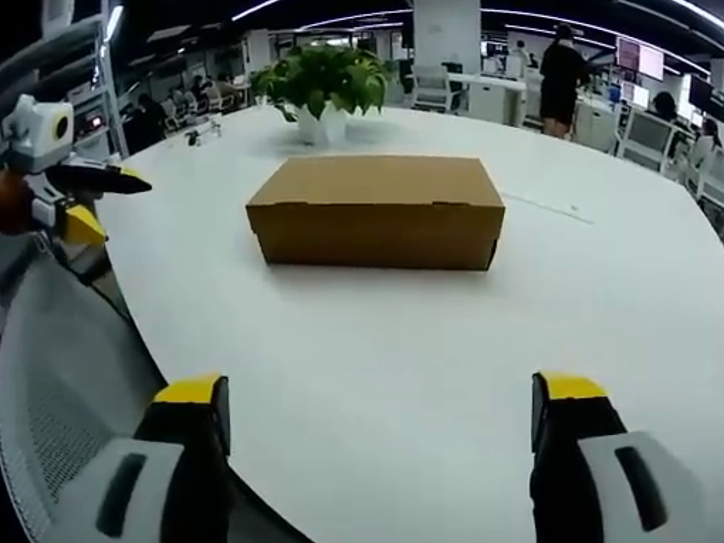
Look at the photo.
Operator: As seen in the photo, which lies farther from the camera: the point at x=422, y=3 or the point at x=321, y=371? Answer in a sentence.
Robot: My answer is the point at x=422, y=3.
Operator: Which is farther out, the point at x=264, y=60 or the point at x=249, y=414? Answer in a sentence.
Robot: The point at x=264, y=60 is the farther one.
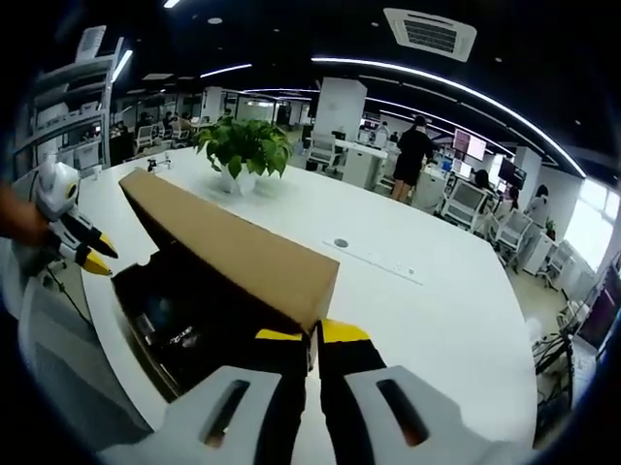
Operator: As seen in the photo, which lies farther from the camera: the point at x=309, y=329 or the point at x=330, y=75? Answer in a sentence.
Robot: My answer is the point at x=330, y=75.
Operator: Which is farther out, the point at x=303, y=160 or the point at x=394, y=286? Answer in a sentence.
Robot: The point at x=303, y=160 is the farther one.
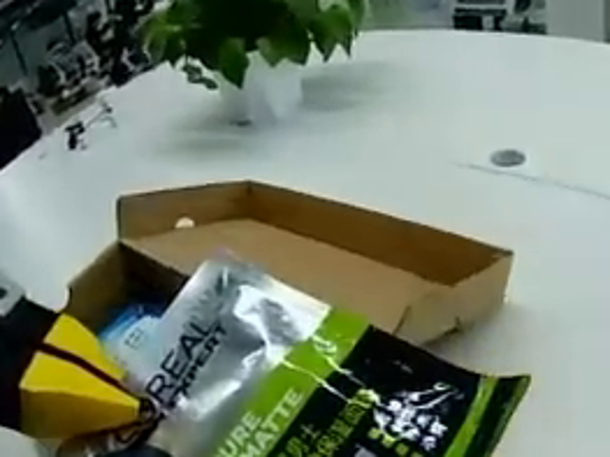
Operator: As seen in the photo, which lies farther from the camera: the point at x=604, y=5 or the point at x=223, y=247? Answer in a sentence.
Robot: My answer is the point at x=604, y=5.
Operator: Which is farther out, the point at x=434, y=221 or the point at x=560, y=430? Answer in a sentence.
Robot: The point at x=434, y=221 is the farther one.
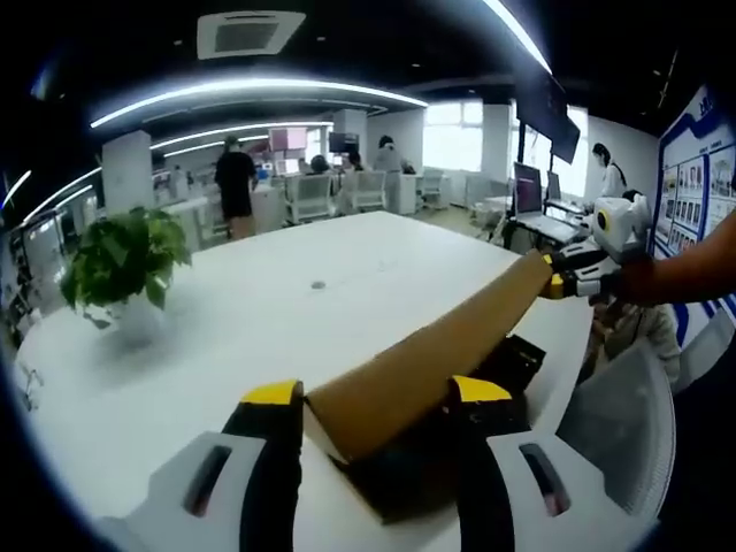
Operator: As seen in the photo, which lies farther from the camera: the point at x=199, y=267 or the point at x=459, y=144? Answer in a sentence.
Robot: My answer is the point at x=459, y=144.
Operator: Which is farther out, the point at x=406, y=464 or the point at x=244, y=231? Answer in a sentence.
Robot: The point at x=244, y=231 is the farther one.
